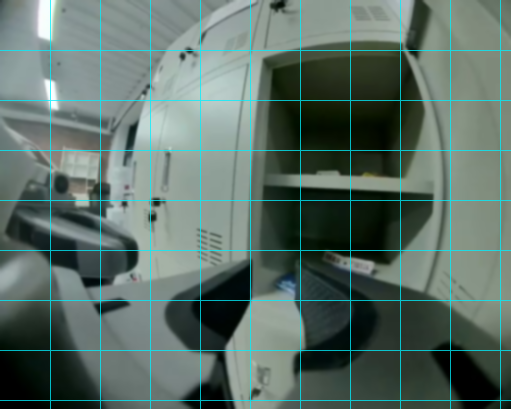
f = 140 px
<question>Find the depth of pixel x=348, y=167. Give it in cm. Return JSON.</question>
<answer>{"result_cm": 47.3}</answer>
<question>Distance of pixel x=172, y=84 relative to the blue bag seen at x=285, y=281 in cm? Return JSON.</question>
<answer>{"result_cm": 62.5}</answer>
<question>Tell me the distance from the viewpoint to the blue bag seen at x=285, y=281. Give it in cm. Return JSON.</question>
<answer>{"result_cm": 24.6}</answer>
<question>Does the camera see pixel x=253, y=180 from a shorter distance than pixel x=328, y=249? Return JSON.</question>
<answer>{"result": true}</answer>
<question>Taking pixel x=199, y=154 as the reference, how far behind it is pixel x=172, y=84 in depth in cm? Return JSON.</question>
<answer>{"result_cm": 9.0}</answer>
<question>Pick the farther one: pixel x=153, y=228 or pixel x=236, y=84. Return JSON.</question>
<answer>{"result": "pixel x=153, y=228"}</answer>
